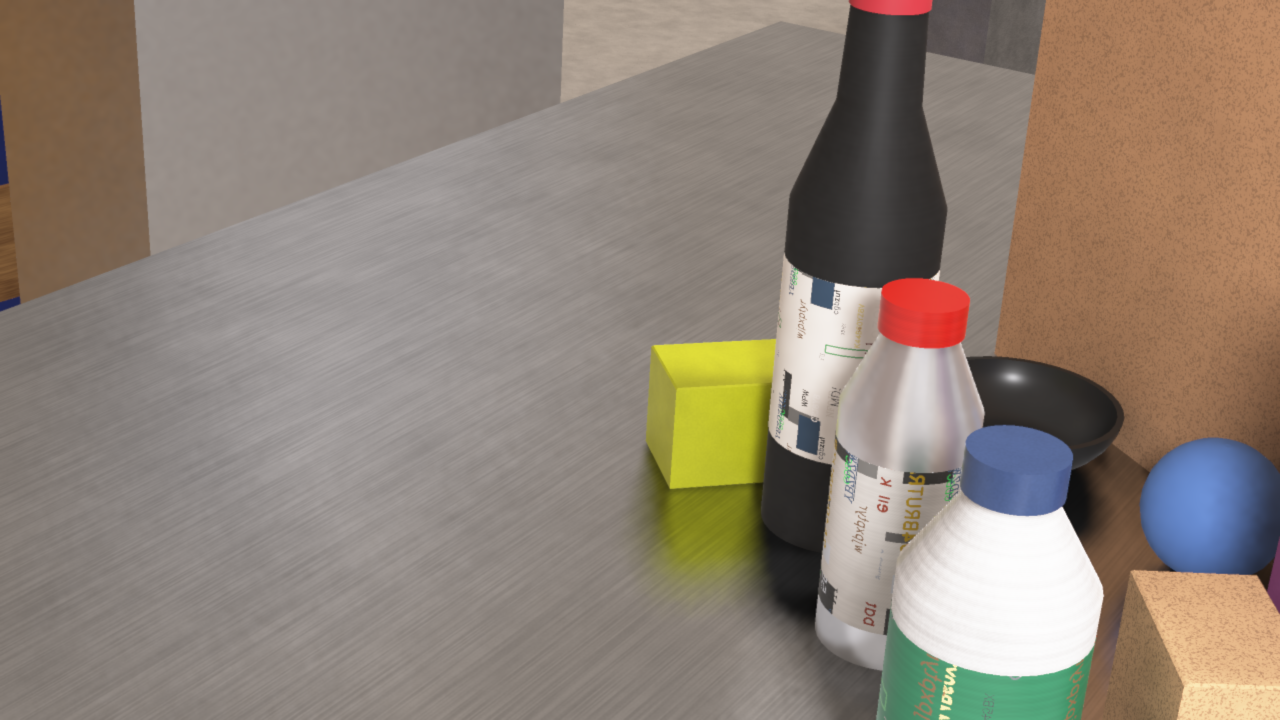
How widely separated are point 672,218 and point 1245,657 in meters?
0.578

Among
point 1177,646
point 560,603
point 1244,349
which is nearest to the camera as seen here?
point 1177,646

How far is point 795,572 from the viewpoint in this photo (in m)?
0.717

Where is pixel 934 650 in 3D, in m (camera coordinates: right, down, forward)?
(0.083, 0.082, 0.521)

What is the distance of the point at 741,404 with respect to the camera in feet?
2.501

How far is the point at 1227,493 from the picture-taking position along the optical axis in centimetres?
69.5

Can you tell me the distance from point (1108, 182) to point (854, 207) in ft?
0.627

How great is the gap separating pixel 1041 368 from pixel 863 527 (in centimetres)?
23.6

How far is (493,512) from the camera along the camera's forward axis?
0.747 m

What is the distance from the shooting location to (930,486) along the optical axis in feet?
2.060

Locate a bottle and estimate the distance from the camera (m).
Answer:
(995, 594), 0.511 m

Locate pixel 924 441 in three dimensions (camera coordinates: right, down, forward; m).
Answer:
(0.096, 0.027, 0.620)

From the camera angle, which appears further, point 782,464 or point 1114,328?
point 1114,328

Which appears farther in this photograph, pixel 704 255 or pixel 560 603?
pixel 704 255

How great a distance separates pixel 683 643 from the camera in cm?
66.9

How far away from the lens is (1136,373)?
31.89 inches

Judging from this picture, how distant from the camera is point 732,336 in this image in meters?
0.919

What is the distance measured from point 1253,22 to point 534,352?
1.184ft
